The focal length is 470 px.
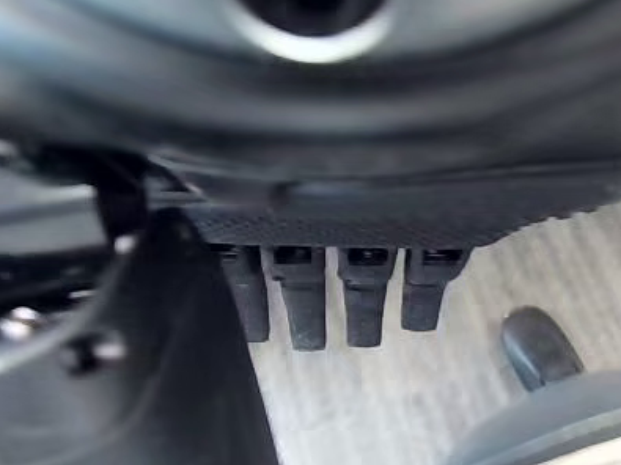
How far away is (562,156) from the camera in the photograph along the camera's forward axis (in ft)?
0.21

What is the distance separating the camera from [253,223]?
0.259 feet

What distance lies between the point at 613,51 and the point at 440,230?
0.120 feet

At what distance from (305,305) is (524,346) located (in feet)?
1.50

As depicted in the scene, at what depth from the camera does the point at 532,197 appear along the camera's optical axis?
0.231 ft

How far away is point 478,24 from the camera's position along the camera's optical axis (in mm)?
48

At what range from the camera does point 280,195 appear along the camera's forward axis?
0.227 feet

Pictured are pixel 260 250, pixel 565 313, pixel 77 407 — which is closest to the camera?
pixel 77 407

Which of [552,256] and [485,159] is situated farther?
[552,256]

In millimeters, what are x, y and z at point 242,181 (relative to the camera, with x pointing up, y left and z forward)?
(7, 9, 64)

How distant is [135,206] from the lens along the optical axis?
0.06 m

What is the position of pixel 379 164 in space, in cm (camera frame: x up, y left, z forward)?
(0.9, -0.9, 6.1)

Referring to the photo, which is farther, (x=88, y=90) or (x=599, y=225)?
(x=599, y=225)

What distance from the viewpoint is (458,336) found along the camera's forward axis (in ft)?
1.90

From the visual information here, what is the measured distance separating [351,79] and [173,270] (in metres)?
0.03

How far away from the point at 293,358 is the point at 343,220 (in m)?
0.58

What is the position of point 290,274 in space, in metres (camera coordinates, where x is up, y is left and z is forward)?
(-0.012, 0.006, 0.140)

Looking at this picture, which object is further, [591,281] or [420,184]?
[591,281]

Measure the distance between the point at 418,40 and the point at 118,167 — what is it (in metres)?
0.04

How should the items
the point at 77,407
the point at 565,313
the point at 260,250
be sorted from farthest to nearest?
the point at 565,313
the point at 260,250
the point at 77,407

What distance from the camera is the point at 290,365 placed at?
2.077 feet

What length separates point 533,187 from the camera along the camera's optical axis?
6.8 centimetres

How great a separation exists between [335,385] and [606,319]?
1.138 feet
